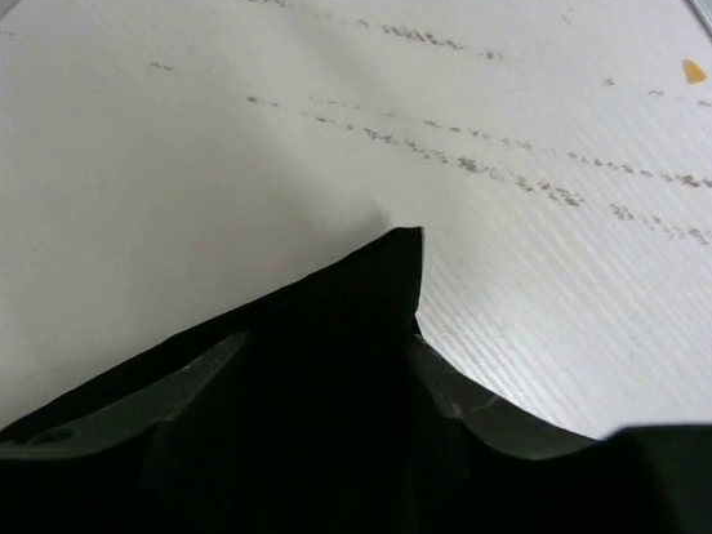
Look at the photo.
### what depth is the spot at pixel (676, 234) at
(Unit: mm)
168 mm, roughly.

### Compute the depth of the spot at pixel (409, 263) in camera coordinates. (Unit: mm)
154 mm from the camera.

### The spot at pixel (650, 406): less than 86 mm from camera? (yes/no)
No.

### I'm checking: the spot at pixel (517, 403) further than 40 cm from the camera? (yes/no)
No.

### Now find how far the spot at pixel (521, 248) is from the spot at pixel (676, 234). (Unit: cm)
~5 cm

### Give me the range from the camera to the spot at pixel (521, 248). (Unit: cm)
I'd say 16 cm.

